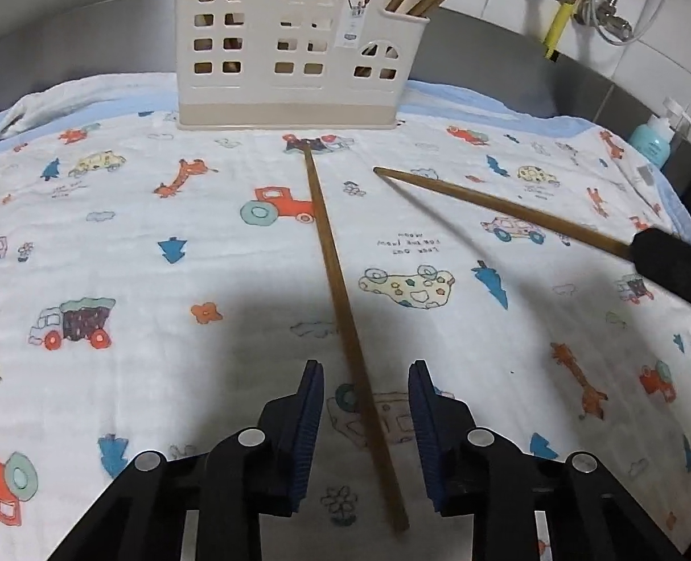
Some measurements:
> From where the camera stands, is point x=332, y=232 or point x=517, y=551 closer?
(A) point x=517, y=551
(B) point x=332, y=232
(A) point x=517, y=551
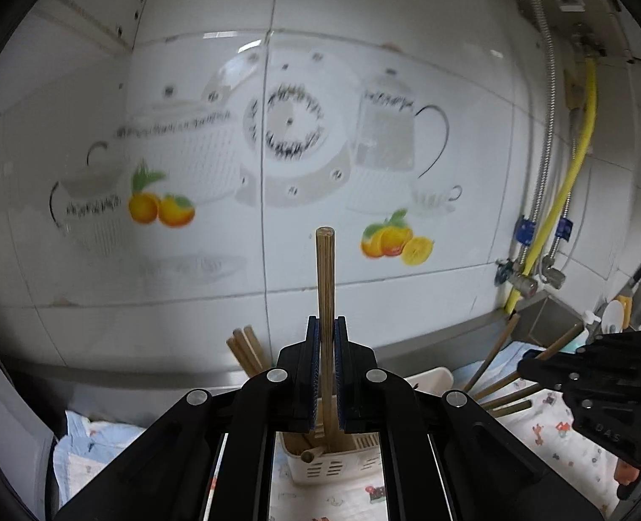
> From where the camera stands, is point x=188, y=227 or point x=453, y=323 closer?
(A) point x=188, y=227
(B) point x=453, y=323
(A) point x=188, y=227
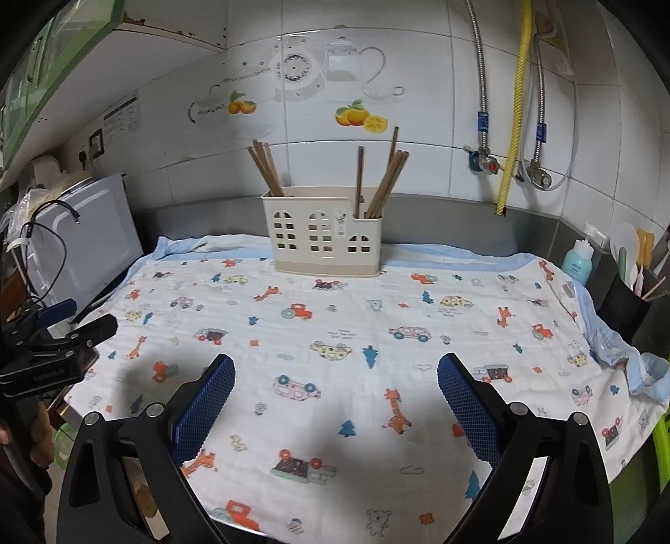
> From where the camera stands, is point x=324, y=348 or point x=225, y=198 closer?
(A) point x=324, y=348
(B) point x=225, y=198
(A) point x=324, y=348
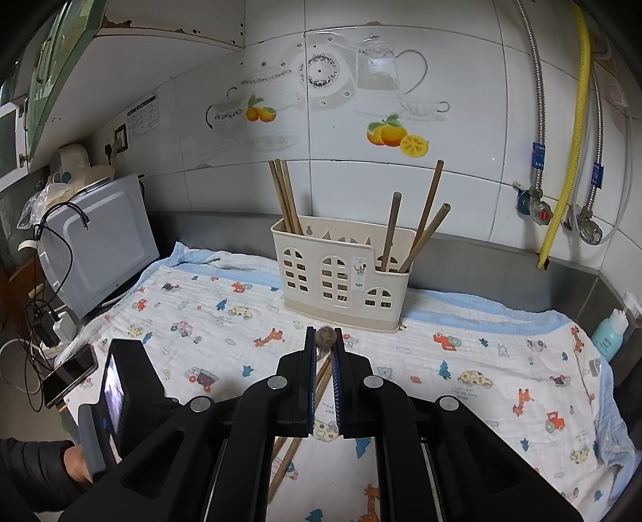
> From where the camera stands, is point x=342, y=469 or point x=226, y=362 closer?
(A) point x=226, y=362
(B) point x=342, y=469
(B) point x=342, y=469
